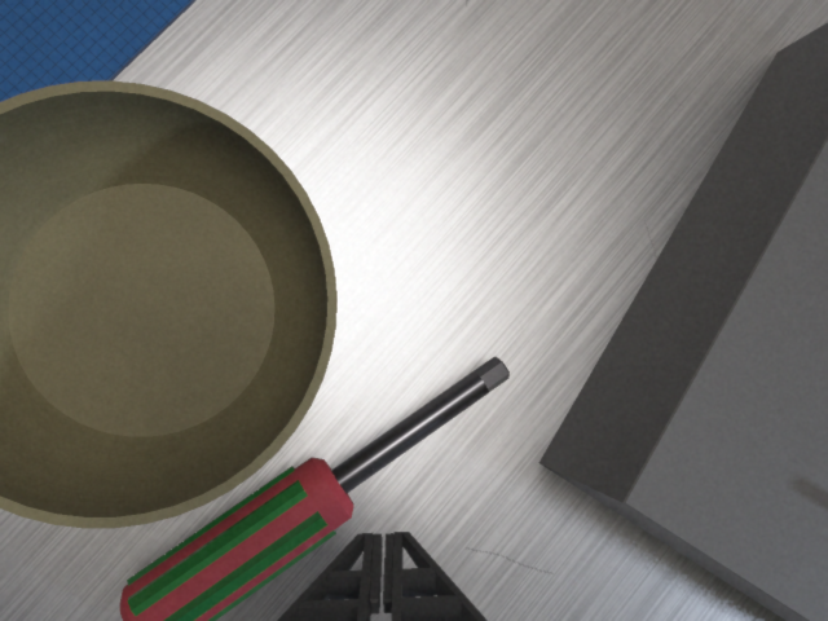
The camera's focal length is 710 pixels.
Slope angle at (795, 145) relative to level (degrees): 90
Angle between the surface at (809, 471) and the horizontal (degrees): 0
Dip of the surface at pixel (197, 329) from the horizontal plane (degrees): 0
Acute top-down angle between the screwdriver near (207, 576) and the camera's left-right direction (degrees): 34
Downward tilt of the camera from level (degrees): 79
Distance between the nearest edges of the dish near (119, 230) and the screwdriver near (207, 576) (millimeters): 17
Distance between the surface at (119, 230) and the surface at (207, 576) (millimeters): 117
